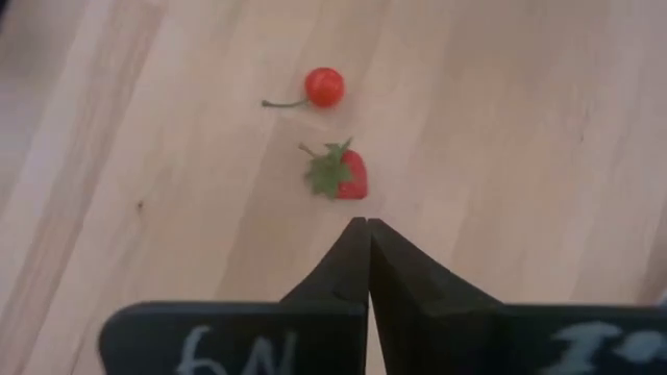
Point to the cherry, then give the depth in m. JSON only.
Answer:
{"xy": [324, 85], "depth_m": 0.211}

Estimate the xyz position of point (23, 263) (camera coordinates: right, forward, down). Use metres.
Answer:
(-0.193, 0.209, 0.048)

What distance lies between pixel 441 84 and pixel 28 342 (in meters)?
0.32

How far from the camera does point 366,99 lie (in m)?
0.23

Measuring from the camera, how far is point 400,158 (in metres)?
0.23

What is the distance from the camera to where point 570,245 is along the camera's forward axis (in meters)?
0.24

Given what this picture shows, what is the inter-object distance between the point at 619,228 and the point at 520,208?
7.9cm

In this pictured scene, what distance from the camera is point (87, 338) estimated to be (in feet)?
0.69

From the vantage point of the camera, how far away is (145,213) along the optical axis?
0.22 meters

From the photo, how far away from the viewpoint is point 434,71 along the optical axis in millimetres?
239

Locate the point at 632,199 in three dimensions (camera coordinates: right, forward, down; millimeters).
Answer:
(222, 248, 10)

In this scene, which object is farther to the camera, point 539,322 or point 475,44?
point 475,44

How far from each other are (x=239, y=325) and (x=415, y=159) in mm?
214

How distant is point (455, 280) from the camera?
67 mm

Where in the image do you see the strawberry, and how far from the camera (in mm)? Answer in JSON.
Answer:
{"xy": [342, 173], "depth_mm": 206}

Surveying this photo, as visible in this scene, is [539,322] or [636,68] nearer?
[539,322]

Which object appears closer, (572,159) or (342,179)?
(342,179)

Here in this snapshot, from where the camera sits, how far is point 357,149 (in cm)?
23.2

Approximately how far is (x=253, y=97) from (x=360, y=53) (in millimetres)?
79
